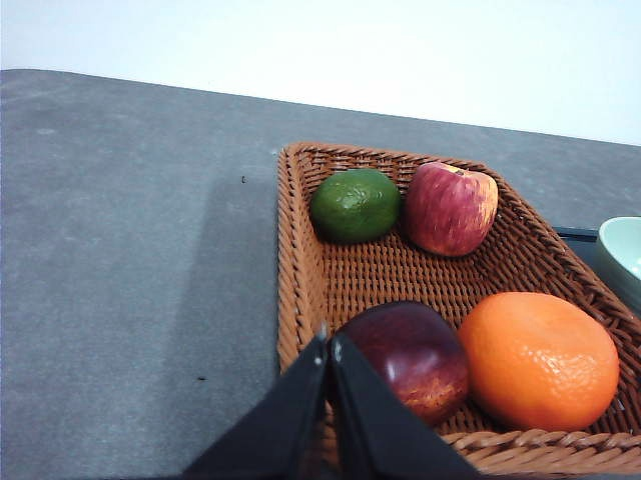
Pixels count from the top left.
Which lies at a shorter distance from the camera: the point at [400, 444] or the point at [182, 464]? the point at [400, 444]
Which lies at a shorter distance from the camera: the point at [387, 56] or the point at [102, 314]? the point at [102, 314]
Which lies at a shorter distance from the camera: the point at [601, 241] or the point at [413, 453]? the point at [413, 453]
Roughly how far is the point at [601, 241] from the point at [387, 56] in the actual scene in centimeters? about 46.1 cm
